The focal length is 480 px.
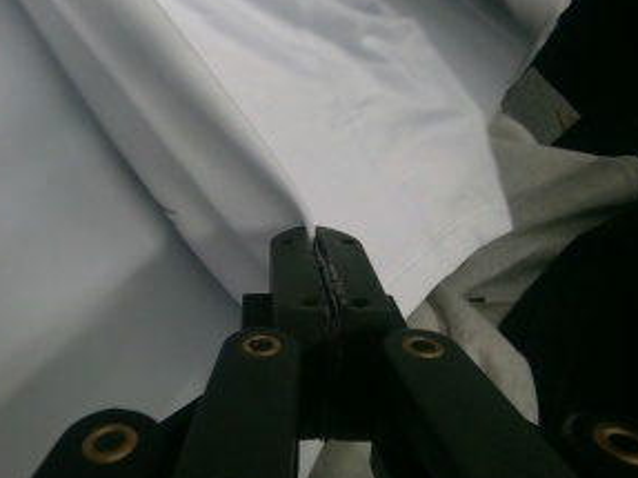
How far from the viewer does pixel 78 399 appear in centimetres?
10.6

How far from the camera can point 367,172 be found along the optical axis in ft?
0.606

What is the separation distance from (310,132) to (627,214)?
0.257 metres

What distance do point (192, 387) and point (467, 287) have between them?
0.687 ft

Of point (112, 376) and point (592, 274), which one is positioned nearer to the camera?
point (112, 376)

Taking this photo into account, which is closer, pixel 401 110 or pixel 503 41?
pixel 401 110

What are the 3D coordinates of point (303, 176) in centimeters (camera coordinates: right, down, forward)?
(-0.6, -2.1, 16.7)

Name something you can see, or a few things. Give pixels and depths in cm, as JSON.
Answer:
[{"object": "cloth", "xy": [332, 94], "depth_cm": 18.9}]

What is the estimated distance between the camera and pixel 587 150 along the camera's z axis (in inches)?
21.94

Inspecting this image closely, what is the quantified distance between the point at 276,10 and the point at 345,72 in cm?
3.6

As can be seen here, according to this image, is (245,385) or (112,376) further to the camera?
(112,376)

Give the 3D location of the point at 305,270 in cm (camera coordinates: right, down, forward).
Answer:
(-0.3, 0.6, 9.6)

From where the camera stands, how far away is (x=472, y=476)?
51mm

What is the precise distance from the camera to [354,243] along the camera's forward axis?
117mm

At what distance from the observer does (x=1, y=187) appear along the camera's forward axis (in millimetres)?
113

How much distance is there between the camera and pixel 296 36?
0.189m

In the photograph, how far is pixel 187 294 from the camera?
130 mm

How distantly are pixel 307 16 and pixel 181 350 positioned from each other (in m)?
0.142
